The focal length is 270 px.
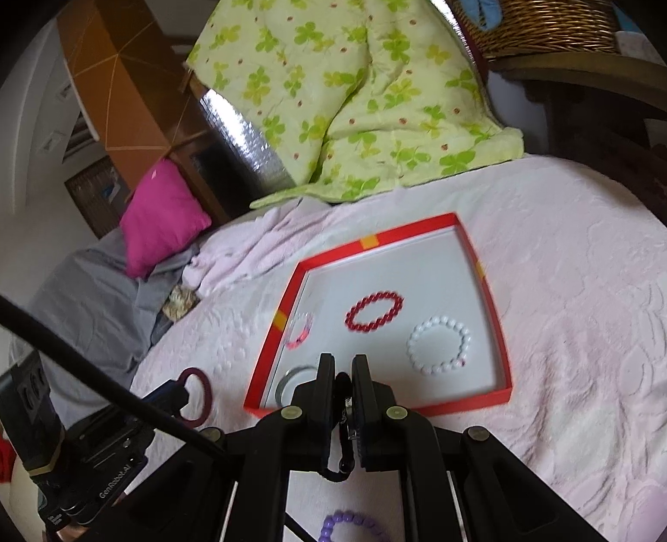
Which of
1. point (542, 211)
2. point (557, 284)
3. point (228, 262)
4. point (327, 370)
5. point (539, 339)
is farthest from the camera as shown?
point (228, 262)

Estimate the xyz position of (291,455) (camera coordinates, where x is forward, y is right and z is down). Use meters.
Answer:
(0.064, -0.013, 0.054)

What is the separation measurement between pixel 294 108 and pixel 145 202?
62.5 cm

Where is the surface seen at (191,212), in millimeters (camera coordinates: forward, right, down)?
(788, -475, -204)

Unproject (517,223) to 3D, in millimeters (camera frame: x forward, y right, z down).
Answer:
(315, 267, -75)

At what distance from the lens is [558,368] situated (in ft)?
0.52

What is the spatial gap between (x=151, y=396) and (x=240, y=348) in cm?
25.2

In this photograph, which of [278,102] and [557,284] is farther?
[278,102]

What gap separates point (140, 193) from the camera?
785mm

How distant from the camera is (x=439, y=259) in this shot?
1.076 ft

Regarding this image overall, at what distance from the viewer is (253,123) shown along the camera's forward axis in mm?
854

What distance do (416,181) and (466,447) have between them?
60.3 cm

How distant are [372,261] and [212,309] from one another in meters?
0.40

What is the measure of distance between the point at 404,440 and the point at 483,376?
0.17m

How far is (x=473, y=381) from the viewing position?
0.629 ft

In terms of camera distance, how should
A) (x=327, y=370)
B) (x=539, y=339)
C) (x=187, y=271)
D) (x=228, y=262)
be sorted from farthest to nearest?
1. (x=187, y=271)
2. (x=228, y=262)
3. (x=539, y=339)
4. (x=327, y=370)

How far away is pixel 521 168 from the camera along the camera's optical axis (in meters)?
0.43

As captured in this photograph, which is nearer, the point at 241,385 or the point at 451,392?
the point at 451,392

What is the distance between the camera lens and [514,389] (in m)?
0.17

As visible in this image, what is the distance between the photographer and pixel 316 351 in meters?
0.31

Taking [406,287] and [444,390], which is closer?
[444,390]

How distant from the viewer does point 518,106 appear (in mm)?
641

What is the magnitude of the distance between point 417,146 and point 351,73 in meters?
0.33
